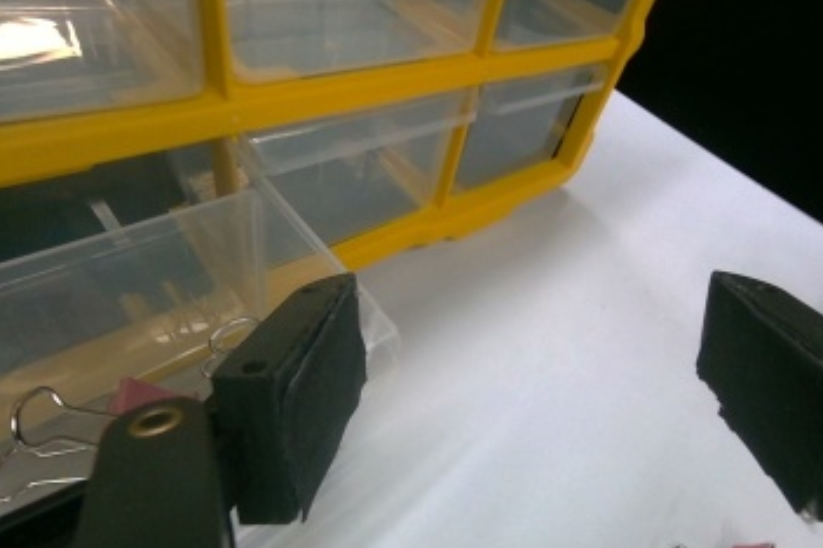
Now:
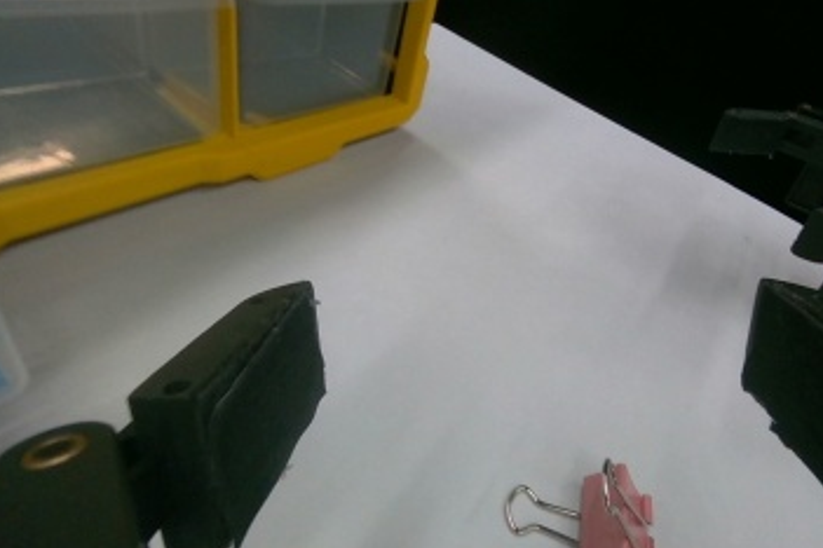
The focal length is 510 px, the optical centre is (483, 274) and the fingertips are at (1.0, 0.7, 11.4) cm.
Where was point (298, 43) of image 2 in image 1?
[501, 128]
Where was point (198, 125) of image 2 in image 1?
[418, 199]
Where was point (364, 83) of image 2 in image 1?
[538, 150]
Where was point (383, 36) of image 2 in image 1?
[558, 108]
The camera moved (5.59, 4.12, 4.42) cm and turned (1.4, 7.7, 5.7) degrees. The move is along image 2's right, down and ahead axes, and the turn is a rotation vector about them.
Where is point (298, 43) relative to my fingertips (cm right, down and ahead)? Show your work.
Match in image 1: (501, 128)
Lens distortion: small
Without the rotation = (501, 128) rotated by (-1.4, -7.7, -5.7) degrees = (418, 143)
Shift in x = 418 − 298 = 120 px
Pixels from centre = 418 − 483 = -65 px
Depth = (focal length × move right − pixels from centre × move ahead) / shift = (510 × 5.59 − (-65) × 4.42) / 120 = (2850.9 − (-287.3)) / 120 = 3138.2 / 120 = 26.2 cm
Right of the camera ≈ -9.6 cm
Down from the camera ≈ -12.0 cm
Offset = (right, down, depth) − fingertips = (-9.6, -12.0, 26.2) − (1.0, 0.7, 11.4) = (-10.6, -12.7, 14.8) cm
Between the fingers? no
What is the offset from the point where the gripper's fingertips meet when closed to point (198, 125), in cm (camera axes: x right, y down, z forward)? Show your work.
Match in image 1: (418, 199)
Lens distortion: small
Without the rotation = (418, 199) rotated by (-1.4, -7.7, -5.7) degrees = (340, 220)
Shift in x = 340 − 198 = 142 px
Pixels from centre = 340 − 483 = -143 px
Depth = (focal length × move right − pixels from centre × move ahead) / shift = (510 × 5.59 − (-143) × 4.42) / 142 = (2850.9 − (-632.06)) / 142 = 3482.96 / 142 = 24.5 cm
Right of the camera ≈ -13.8 cm
Down from the camera ≈ -7.3 cm
Offset = (right, down, depth) − fingertips = (-13.8, -7.3, 24.5) − (1.0, 0.7, 11.4) = (-14.8, -8.0, 13.1) cm
Between the fingers? no
